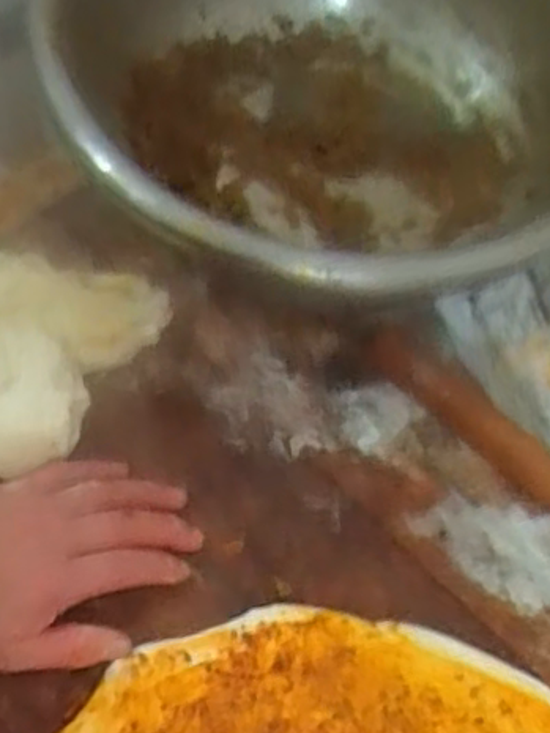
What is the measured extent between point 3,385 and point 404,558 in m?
0.235

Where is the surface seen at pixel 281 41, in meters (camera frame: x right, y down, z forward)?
(0.002, -0.217, 0.641)

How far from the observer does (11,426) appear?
1.497ft

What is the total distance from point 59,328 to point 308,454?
0.516 ft

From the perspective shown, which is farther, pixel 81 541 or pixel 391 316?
pixel 391 316

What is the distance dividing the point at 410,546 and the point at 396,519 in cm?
1.7

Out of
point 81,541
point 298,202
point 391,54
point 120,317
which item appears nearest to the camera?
point 81,541

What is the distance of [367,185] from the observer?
0.605 m

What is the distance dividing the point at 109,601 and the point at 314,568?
0.112m

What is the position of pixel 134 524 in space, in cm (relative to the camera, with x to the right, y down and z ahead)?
(-7.1, 8.0, 44.6)

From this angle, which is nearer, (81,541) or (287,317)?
(81,541)

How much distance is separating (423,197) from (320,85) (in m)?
0.107

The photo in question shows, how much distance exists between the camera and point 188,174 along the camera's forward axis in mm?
575

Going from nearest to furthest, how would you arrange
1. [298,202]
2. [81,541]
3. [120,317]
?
[81,541] < [120,317] < [298,202]

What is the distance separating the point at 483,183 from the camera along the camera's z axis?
60.8cm

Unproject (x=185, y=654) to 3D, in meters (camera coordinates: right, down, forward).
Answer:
(-0.045, 0.146, 0.439)

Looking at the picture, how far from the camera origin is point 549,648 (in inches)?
18.66

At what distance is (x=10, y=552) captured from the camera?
0.421m

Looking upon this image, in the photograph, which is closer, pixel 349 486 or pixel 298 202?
pixel 349 486

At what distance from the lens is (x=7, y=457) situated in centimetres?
45.7

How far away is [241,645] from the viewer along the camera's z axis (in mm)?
447

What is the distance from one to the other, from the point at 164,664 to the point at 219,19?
42.1 cm

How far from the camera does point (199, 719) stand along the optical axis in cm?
42.6
